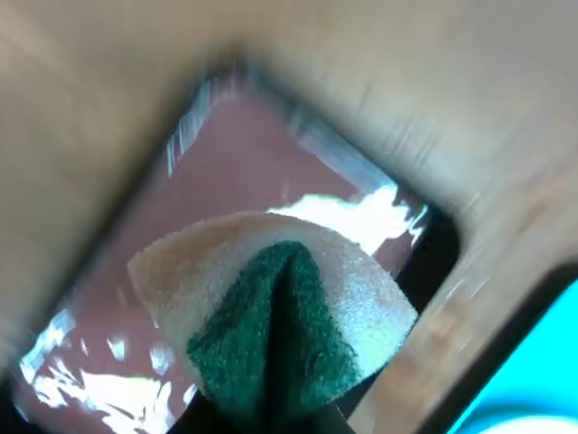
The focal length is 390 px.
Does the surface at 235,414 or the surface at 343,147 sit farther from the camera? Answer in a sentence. The surface at 343,147 is further.
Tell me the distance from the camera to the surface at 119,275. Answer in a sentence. I'd say 24.3 cm.
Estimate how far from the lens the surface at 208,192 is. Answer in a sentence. It's about 24.9 cm away.
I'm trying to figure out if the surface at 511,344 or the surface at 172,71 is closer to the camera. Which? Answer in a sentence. That would be the surface at 172,71.
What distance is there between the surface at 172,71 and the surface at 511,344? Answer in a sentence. That's roughly 30.9 cm.
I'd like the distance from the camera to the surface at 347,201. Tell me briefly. Roughly 26.5 cm from the viewpoint.
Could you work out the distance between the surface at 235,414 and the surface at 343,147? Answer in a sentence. I'd say 22.1 cm.
